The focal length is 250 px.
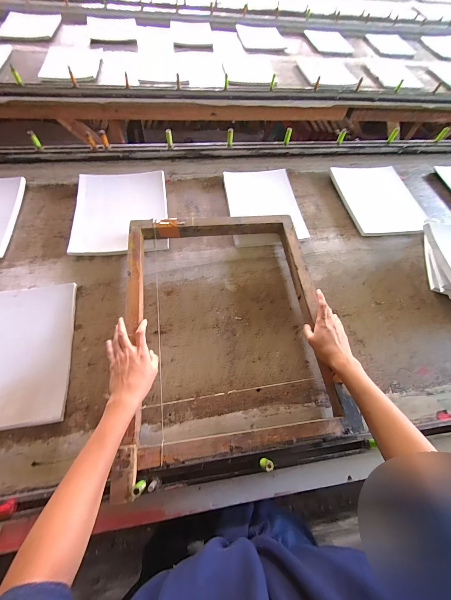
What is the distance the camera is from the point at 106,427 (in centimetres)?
34.0

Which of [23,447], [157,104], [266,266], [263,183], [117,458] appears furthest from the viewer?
[157,104]

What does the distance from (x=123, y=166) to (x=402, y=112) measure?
1.262 m

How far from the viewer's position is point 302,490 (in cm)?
40.3

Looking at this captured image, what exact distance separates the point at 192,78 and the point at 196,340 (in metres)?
1.185

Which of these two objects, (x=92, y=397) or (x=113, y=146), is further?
(x=113, y=146)

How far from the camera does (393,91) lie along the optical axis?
107.6 centimetres

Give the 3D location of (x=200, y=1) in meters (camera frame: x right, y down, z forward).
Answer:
(-0.148, -1.767, 1.452)

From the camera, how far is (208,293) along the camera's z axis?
569 millimetres

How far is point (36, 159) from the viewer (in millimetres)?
739

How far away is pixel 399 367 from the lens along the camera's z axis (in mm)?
528

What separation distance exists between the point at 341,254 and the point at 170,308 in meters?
0.462

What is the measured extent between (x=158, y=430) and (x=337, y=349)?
13.79 inches

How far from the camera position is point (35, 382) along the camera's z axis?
447 millimetres

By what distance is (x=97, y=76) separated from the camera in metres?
0.996

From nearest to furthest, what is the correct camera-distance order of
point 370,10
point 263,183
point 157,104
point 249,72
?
1. point 263,183
2. point 157,104
3. point 249,72
4. point 370,10

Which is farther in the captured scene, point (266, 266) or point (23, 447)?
point (266, 266)

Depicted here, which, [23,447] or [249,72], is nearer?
[23,447]

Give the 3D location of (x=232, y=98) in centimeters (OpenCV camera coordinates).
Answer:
(2.6, -80.9, 98.7)

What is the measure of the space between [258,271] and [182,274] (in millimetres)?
185

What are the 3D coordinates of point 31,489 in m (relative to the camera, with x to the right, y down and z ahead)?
(-0.305, 0.298, 0.387)

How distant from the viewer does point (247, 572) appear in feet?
0.624

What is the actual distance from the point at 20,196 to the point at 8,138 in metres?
0.647
